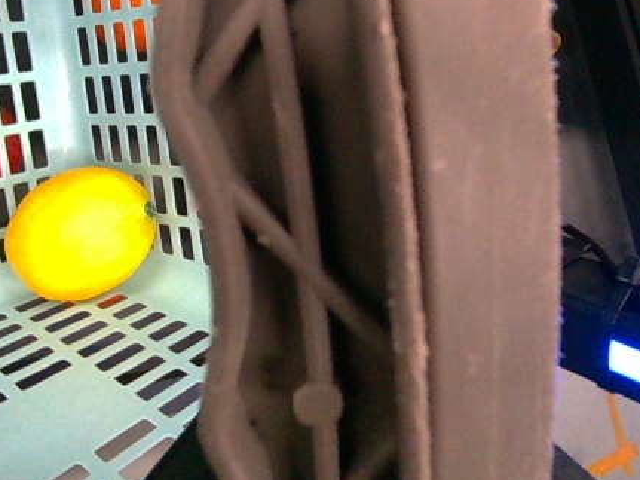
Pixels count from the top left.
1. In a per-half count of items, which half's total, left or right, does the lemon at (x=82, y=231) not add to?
right
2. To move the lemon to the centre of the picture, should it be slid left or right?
right
